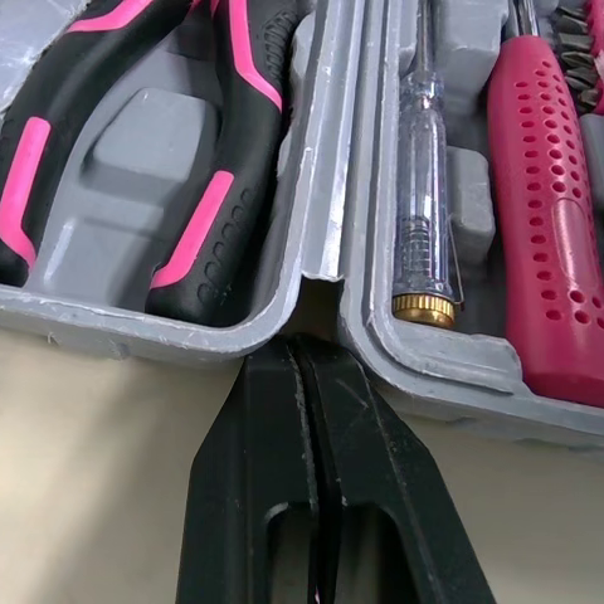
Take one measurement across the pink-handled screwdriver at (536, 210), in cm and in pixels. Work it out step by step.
Real size ≈ 1.8 cm
Endpoints: (500, 218), (589, 199)
Size in pixels = sqrt((589 - 500)^2 + (218 - 199)^2) = 91 px
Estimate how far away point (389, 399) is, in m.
0.084
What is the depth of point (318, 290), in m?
0.084
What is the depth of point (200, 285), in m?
0.082
